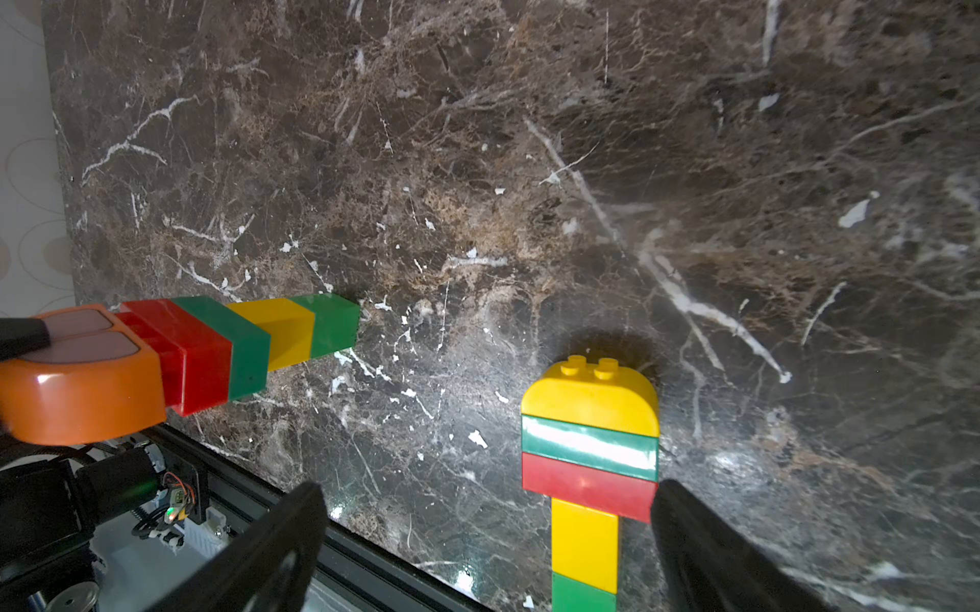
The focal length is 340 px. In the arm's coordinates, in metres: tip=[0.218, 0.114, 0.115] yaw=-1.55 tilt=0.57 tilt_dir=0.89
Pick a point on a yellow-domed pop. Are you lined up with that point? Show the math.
Yellow-domed pop: pixel (589, 456)
Spot straight below the gripper: (562, 401)
Gap right in the picture ≈ 0.014 m
Gap up in the picture ≈ -0.023 m
Picture right, in the arm's axes = (cos(yaw), sin(yaw)) = (cos(-1.55), sin(-1.55)) = (0.021, -1.000)
Picture up, in the arm's axes = (-sin(yaw), cos(yaw)) = (1.000, 0.021)
Move = gap right × picture right + gap up × picture up = 0.014 × (0.021, -1.000) + (-0.023) × (1.000, 0.021) = (-0.023, -0.014) m
Goal = tip + move = (0.218, 0.114) + (-0.023, -0.014) = (0.195, 0.100) m
Length of the move = √((-0.023)² + (-0.014)²) = 0.027 m
Lined up (within 0.02 m)? 0.027 ≥ 0.02, so no
